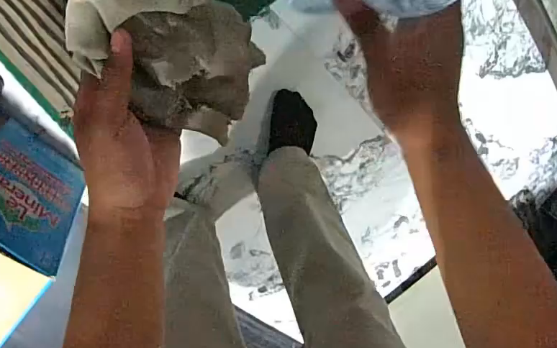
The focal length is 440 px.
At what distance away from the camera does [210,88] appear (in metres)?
0.328

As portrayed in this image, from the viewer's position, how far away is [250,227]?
108.5 centimetres

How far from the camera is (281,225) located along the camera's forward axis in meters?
0.831

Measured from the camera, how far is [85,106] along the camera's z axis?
0.287 m

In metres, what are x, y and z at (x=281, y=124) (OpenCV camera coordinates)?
(0.006, -0.107, 0.951)

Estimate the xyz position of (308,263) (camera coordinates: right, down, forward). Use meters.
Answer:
(0.051, 0.151, 0.735)

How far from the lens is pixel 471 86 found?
3.352 feet

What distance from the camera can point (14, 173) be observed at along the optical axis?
70.9 cm

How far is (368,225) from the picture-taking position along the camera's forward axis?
1152 millimetres

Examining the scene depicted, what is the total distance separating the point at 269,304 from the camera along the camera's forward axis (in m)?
1.227

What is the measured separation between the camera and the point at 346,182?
107.7 centimetres
